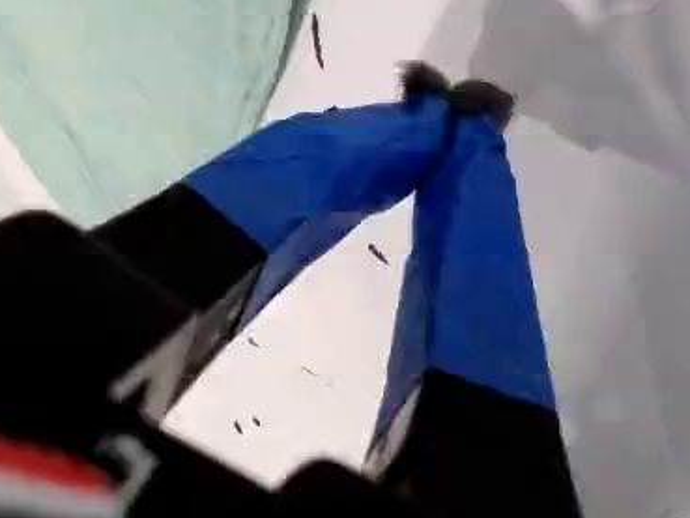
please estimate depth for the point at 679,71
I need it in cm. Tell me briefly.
The range from the camera to the point at 679,71 is 13.1 cm.

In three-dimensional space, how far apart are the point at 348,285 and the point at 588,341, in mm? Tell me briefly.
The point at 588,341 lies at a distance from the point at 348,285 of about 59 mm.

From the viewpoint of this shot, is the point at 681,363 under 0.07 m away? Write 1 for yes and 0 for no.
0

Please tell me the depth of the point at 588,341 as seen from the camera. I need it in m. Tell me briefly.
The camera sees the point at 588,341 at a depth of 0.161 m.

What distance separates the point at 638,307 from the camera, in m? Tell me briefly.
Measured from the camera, the point at 638,307 is 0.151 m away.

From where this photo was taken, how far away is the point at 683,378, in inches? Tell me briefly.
The z-distance from the camera to the point at 683,378 is 5.9 in.

